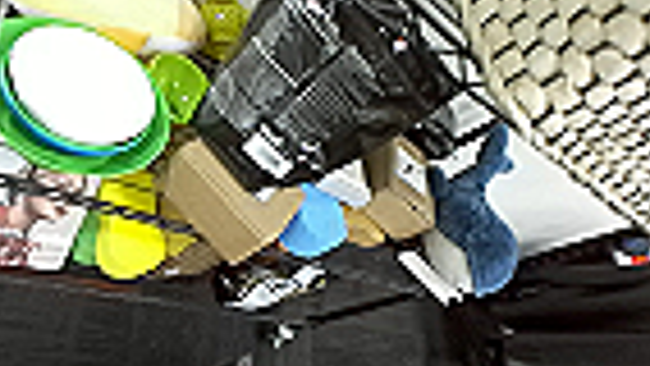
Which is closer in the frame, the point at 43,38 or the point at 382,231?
the point at 43,38

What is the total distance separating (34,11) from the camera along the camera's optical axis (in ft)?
1.648

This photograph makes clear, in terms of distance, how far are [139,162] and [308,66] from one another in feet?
0.720

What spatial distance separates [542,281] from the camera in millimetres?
1626

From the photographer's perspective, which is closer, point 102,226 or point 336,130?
point 336,130

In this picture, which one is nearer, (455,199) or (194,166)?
(194,166)

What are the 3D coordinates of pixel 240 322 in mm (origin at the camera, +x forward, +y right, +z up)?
(1226, -259, -428)

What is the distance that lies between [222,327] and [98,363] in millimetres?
350

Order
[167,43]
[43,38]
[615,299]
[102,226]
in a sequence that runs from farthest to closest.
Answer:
[615,299], [102,226], [167,43], [43,38]

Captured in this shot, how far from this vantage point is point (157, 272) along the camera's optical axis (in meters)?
0.838

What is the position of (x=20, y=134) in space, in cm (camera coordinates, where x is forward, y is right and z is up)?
(40.6, -31.4, 5.0)

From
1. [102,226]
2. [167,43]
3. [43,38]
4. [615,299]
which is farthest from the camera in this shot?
[615,299]

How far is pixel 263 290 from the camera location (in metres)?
0.945

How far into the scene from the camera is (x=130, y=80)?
0.499m

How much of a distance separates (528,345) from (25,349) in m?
1.570

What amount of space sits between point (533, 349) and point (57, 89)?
1661 millimetres

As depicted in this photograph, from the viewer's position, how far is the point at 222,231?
534 millimetres

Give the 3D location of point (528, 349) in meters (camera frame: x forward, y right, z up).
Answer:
(1.521, 0.746, -0.615)

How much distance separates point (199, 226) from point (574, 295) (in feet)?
4.922

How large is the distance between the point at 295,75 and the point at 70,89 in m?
0.261

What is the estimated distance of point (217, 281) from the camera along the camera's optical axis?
3.073ft

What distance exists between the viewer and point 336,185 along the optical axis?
697 millimetres

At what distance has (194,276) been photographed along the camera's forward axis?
3.093 ft
